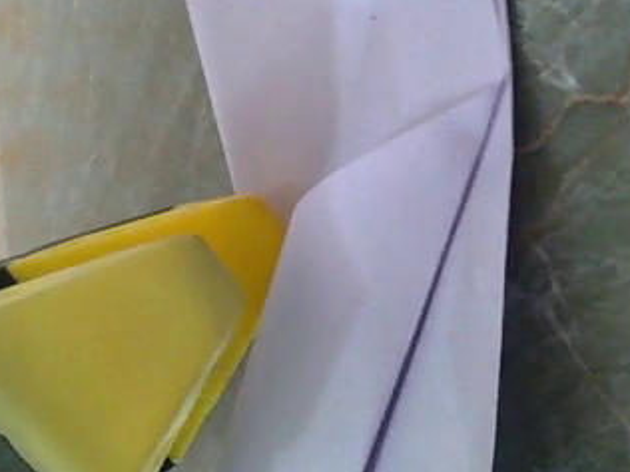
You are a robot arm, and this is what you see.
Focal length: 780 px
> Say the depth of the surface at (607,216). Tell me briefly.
The depth of the surface at (607,216) is 0.094 m.
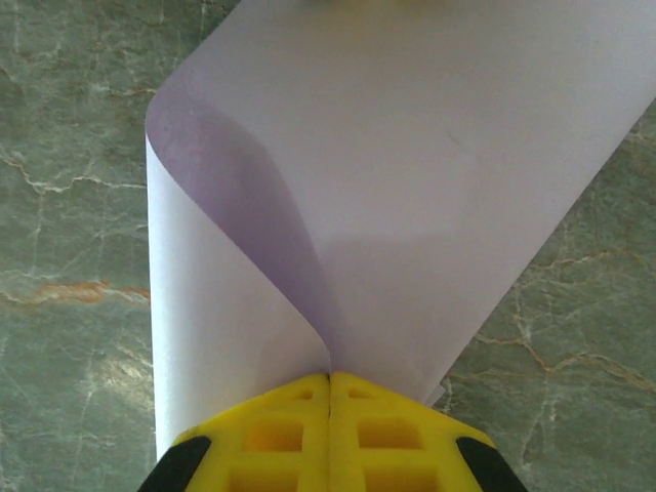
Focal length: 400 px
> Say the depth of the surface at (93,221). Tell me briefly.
The depth of the surface at (93,221) is 0.109 m.
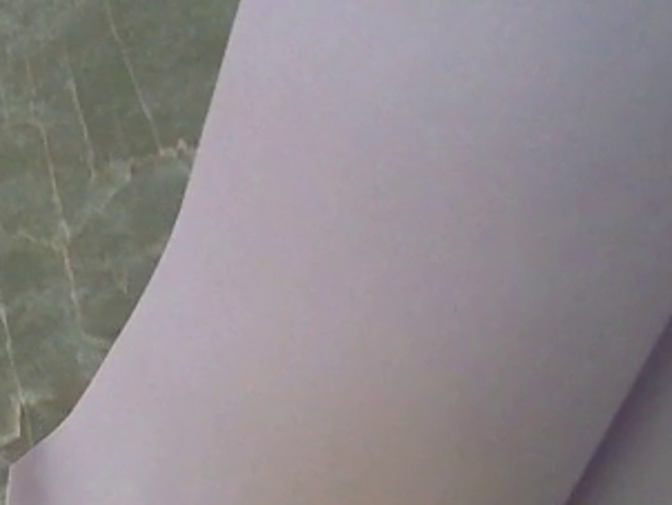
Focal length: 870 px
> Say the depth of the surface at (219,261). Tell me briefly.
The depth of the surface at (219,261) is 0.091 m.
